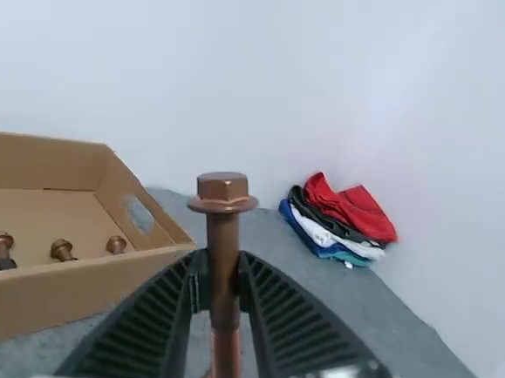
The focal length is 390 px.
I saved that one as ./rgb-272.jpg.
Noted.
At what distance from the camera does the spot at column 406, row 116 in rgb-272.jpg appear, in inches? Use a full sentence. The spot at column 406, row 116 in rgb-272.jpg sits 29.4 inches from the camera.
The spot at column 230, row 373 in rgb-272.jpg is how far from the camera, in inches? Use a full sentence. In camera coordinates, the spot at column 230, row 373 in rgb-272.jpg has a depth of 5.0 inches.
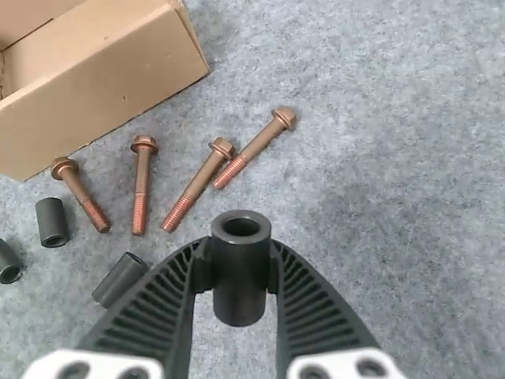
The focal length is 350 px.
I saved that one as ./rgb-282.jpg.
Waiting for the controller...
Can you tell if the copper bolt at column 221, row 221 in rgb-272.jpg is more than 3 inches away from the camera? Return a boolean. True
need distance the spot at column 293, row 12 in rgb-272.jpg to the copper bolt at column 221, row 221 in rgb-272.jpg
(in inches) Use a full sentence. The 3D distance between the spot at column 293, row 12 in rgb-272.jpg and the copper bolt at column 221, row 221 in rgb-272.jpg comes to 19.9 inches.
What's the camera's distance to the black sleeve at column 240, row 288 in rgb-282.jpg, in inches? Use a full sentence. The black sleeve at column 240, row 288 in rgb-282.jpg appears at a camera distance of 4.3 inches.
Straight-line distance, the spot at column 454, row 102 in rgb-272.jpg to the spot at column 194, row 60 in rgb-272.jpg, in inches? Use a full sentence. The straight-line distance between the spot at column 454, row 102 in rgb-272.jpg and the spot at column 194, row 60 in rgb-272.jpg is 17.9 inches.
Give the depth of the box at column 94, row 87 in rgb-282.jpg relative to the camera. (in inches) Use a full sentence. From the lens, the box at column 94, row 87 in rgb-282.jpg is about 10.0 inches away.
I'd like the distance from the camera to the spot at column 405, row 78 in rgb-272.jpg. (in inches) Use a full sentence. Looking through the camera, the spot at column 405, row 78 in rgb-272.jpg is about 29.2 inches away.
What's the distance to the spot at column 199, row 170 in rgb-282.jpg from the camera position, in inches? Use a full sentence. The estimated depth of the spot at column 199, row 170 in rgb-282.jpg from the camera is 9.9 inches.
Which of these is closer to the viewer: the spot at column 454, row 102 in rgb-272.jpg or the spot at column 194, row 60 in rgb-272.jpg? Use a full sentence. Of the spot at column 454, row 102 in rgb-272.jpg and the spot at column 194, row 60 in rgb-272.jpg, the lower depth value goes to the spot at column 194, row 60 in rgb-272.jpg.
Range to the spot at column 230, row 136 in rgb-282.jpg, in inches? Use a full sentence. The depth at the spot at column 230, row 136 in rgb-282.jpg is 10.6 inches.
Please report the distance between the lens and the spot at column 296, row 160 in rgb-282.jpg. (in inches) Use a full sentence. Looking through the camera, the spot at column 296, row 160 in rgb-282.jpg is about 9.7 inches away.
